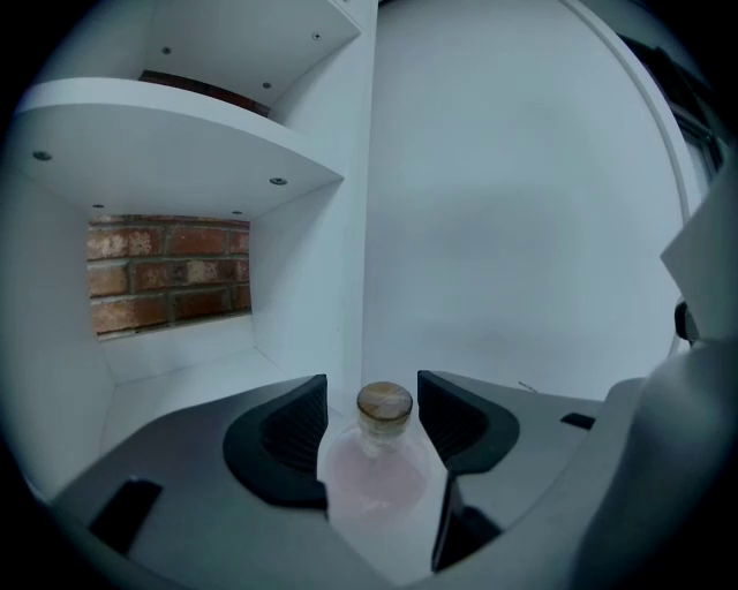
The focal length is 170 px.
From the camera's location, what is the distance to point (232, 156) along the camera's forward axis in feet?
0.250

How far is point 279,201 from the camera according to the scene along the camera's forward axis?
0.170 m

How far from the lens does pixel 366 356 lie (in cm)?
58.5

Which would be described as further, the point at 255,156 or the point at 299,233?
the point at 299,233

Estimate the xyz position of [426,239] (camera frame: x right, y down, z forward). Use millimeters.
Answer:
(145, -142, 438)

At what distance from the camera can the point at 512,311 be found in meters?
0.343

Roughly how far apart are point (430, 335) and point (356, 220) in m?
0.398

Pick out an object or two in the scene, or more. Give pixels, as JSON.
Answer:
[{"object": "small corked bottle", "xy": [377, 468]}, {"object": "brick wall", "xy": [168, 271]}]

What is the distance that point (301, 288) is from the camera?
18.1 cm

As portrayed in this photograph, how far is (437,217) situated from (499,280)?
0.221m

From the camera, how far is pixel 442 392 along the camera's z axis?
65 millimetres

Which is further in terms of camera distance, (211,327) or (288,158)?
(211,327)

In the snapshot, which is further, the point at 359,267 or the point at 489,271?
the point at 489,271

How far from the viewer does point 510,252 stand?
0.334 m

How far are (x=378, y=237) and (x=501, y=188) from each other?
355mm

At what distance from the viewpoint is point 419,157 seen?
413 millimetres

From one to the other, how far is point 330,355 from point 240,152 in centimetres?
18.4

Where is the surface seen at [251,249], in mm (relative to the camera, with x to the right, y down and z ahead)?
(-195, -71, 248)
